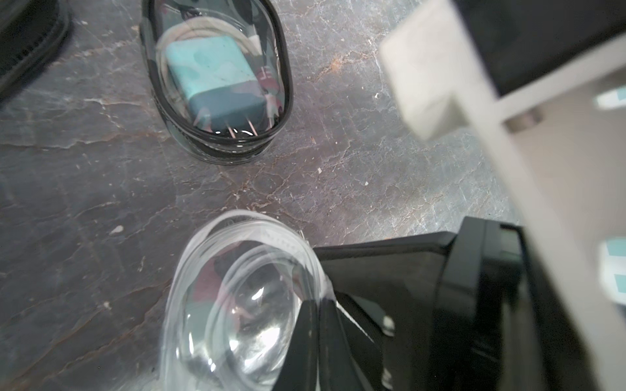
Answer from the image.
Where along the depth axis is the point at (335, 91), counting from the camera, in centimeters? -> 20.8 centimeters
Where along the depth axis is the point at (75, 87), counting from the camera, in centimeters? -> 11.5 centimeters
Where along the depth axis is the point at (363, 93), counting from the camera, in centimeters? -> 22.8 centimeters
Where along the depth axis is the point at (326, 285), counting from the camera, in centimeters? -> 10.2 centimeters
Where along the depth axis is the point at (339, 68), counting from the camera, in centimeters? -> 21.6 centimeters
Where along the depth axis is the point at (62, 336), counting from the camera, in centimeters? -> 10.1 centimeters
